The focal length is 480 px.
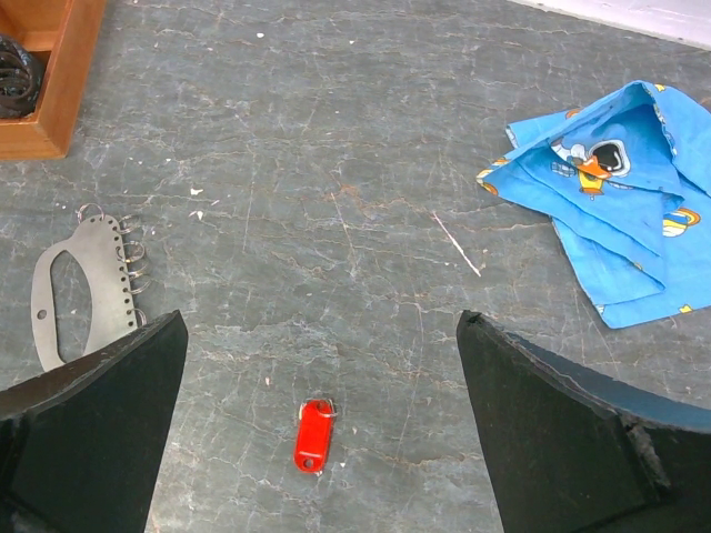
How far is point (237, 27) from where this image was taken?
510mm

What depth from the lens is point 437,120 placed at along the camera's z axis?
1.510 feet

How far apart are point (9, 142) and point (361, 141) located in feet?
1.040

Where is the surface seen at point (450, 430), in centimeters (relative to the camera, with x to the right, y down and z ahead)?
(6.6, 11.5, 34.2)

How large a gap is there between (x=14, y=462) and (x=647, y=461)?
8.7cm

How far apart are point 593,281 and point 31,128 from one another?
0.483 meters

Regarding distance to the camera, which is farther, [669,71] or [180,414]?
[669,71]

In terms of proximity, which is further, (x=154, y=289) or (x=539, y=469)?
(x=154, y=289)

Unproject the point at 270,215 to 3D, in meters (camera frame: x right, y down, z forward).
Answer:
(-0.074, -0.044, 0.411)

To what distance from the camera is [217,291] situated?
381 millimetres

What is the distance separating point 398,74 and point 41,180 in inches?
13.98

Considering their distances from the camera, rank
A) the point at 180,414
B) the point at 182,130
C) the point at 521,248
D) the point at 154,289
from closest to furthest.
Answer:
the point at 180,414, the point at 154,289, the point at 521,248, the point at 182,130

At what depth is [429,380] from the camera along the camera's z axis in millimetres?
356

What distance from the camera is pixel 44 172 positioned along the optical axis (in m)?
0.425

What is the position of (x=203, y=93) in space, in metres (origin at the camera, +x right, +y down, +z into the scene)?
(-0.151, -0.172, 0.468)

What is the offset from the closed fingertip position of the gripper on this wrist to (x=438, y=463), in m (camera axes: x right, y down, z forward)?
(0.067, 0.118, 0.183)

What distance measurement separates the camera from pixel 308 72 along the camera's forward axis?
48.3 cm

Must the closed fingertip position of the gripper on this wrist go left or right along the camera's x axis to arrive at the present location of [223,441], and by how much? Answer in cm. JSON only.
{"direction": "left", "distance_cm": 8.2}

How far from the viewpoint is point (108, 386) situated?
0.093 metres

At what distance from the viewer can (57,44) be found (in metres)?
0.429

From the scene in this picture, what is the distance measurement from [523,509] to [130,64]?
535 millimetres

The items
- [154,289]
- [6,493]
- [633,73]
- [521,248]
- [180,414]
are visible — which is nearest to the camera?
[6,493]

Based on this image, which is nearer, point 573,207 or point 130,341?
point 130,341

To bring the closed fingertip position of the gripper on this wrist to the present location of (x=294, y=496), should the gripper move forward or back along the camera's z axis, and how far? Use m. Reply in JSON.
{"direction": "forward", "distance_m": 0.171}

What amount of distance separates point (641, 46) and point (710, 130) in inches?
5.18

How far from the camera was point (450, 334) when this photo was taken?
37.1 centimetres

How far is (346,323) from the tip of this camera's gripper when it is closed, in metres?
0.225
